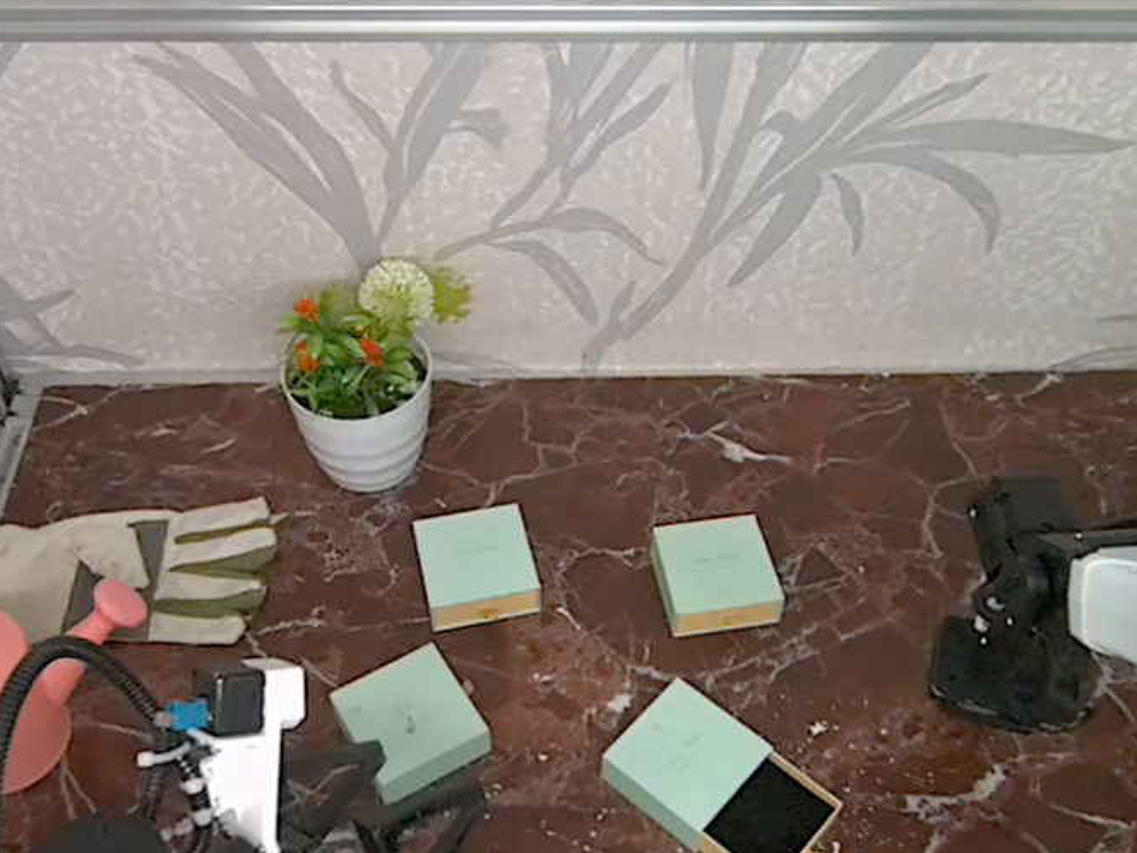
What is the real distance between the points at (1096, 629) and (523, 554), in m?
0.478
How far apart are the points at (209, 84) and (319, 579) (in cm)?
41.9
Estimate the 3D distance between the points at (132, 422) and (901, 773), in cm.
76.3
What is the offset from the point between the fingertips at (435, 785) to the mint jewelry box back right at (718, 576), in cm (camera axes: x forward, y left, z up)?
36.8, -20.5, 8.9
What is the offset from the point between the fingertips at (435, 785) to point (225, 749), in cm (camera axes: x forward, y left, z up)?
-8.6, 9.3, 3.7
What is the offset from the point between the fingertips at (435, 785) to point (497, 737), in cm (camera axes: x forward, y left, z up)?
28.6, -2.3, -3.0
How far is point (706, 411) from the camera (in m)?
1.219
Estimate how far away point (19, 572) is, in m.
1.086
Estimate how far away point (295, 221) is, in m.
1.138
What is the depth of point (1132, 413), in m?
1.218
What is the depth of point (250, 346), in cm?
124.6
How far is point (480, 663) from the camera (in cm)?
103.3
